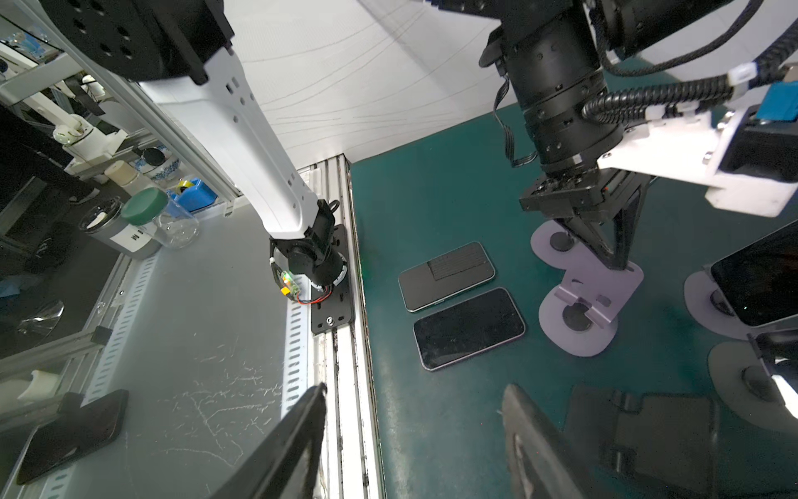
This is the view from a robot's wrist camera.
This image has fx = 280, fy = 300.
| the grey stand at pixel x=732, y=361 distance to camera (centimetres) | 31.2 |
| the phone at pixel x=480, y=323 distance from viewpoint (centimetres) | 39.8 |
